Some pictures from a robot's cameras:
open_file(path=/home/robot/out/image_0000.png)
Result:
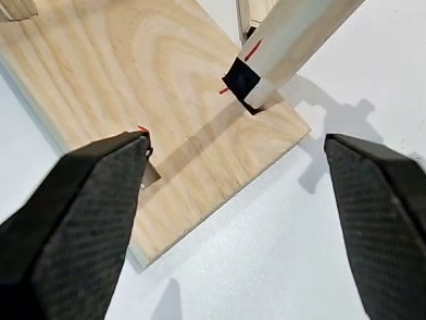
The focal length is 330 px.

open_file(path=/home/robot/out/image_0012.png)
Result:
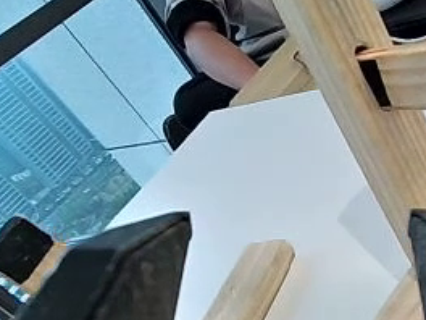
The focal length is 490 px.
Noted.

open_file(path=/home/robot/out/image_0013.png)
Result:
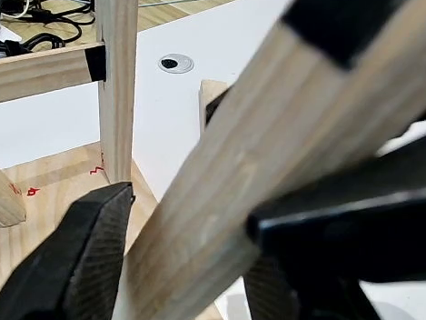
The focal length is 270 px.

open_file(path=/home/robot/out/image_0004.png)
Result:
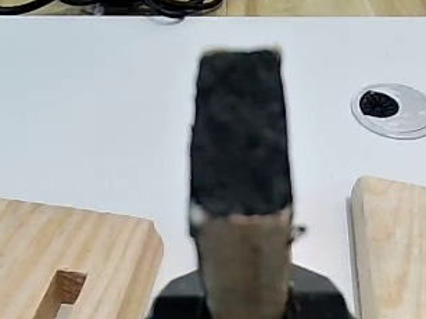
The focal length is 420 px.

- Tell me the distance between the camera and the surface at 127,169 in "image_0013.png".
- 242mm or so.
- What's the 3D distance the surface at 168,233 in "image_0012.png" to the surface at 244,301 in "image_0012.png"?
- It comes to 242mm.
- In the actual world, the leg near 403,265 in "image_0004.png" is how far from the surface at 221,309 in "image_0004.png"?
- That's roughly 137mm.
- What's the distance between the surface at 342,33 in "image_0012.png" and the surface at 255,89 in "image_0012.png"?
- Roughly 497mm in a straight line.
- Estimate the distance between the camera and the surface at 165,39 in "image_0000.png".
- Somewhere near 230mm.
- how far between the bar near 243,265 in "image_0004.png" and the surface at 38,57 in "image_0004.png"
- Straight line: 318mm.
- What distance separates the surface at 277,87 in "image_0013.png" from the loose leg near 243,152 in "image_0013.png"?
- Looks like 15mm.
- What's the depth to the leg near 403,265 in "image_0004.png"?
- Depth: 173mm.
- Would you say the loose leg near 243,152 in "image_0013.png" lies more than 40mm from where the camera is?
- yes
